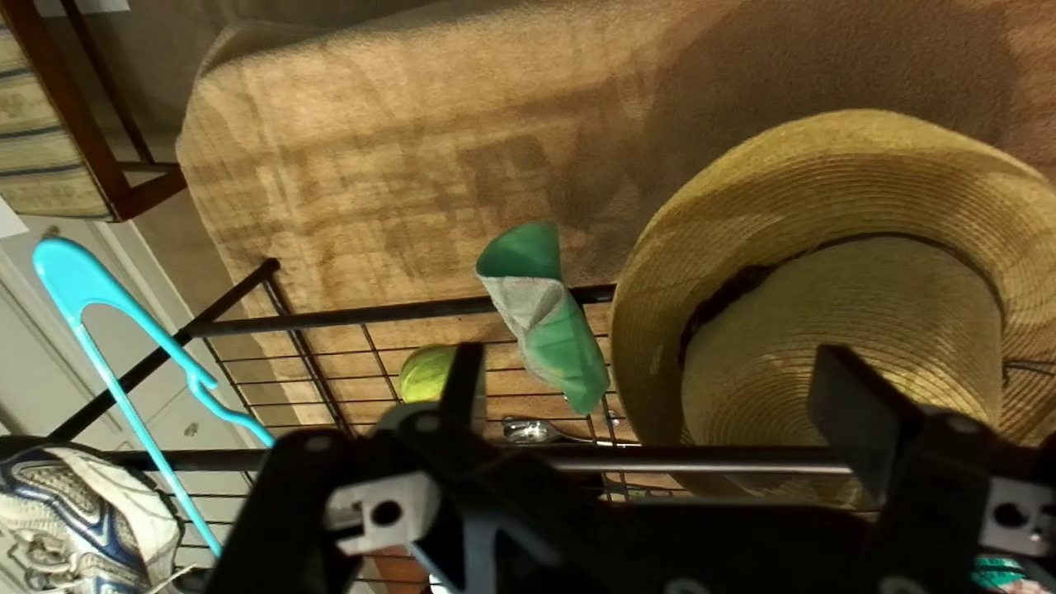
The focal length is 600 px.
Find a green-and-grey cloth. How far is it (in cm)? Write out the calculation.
Position in the image: (544, 322)
Edge pixels: (509, 230), (573, 409)
Size in the image = √((573 − 509)² + (409 − 230)²) = 190 px
Physical size ≈ 15.6 cm
Distance from the camera = focal length × physical size ÷ size in the image = 600 × 15.6 ÷ 190 = 49.3 cm
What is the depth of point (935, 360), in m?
0.305
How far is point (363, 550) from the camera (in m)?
0.114
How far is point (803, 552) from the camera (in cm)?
8.6
